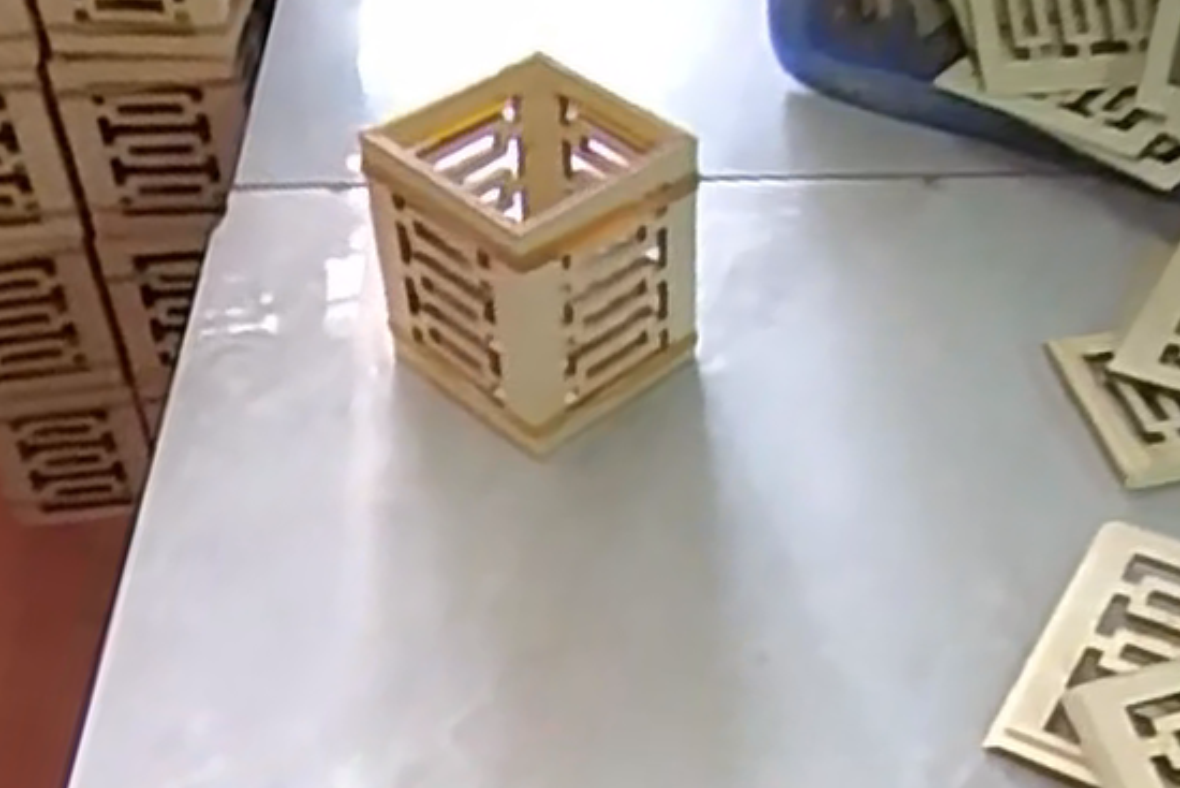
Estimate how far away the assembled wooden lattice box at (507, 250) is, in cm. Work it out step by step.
Edge pixels: (534, 53), (532, 450)
True span ≈ 11.8 cm
Span in the image = √((534 - 532)² + (450 - 53)²) = 397 px
Focal length ≈ 1570 px
Distance from the camera = focal length × true span / span in the image = 1570 × 11.8 / 397 = 46.7 cm
